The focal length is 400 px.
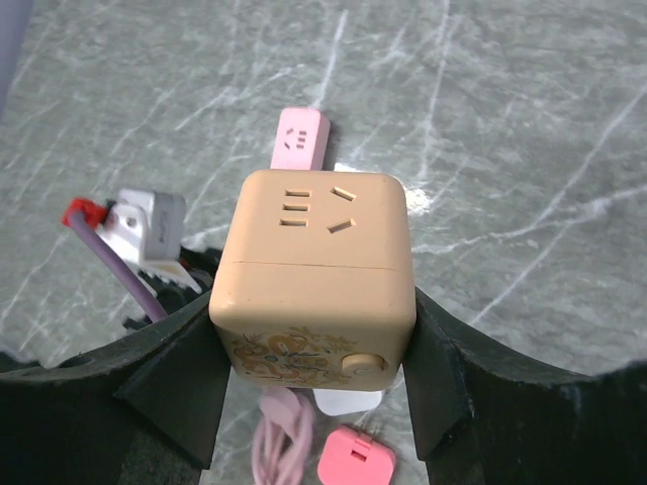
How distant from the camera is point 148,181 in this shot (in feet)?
1.54

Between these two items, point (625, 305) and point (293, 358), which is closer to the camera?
point (293, 358)

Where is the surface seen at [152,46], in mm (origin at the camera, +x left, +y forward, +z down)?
(215, 474, -233)

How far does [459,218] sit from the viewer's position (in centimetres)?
34.8

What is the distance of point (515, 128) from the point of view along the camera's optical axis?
1.096 ft

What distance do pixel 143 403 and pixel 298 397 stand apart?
0.32 m

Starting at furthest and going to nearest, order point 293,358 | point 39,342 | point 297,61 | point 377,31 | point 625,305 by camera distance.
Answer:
point 39,342, point 297,61, point 377,31, point 625,305, point 293,358

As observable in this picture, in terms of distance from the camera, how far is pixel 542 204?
325 mm

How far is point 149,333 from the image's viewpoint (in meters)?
0.10

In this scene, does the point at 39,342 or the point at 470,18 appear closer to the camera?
the point at 470,18

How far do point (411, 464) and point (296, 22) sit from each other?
44.3 cm

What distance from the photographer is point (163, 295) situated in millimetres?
295

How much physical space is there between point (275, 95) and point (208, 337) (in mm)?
351

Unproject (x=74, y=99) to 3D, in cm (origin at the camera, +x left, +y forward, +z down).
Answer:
(33.7, 51.8, -18.5)

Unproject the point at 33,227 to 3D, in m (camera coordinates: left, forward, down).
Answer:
(0.406, 0.538, -0.017)

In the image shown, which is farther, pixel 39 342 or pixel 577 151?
pixel 39 342

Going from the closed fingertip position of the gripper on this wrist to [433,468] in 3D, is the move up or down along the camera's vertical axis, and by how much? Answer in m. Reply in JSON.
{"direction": "down", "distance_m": 0.036}

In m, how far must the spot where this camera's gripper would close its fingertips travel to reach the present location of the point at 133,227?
0.14

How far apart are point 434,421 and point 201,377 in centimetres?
6.1

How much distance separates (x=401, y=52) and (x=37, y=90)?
1.648 ft

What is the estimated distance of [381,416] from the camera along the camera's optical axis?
1.203ft

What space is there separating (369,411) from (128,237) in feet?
0.86

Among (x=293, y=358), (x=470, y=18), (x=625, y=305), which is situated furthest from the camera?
(x=470, y=18)

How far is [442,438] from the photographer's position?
8.6cm

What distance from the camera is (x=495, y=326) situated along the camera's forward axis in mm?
335

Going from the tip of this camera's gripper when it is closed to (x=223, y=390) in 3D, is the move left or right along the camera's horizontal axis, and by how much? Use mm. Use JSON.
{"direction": "left", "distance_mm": 30}

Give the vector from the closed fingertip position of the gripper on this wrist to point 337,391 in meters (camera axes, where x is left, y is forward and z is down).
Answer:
(-0.011, 0.214, 0.120)
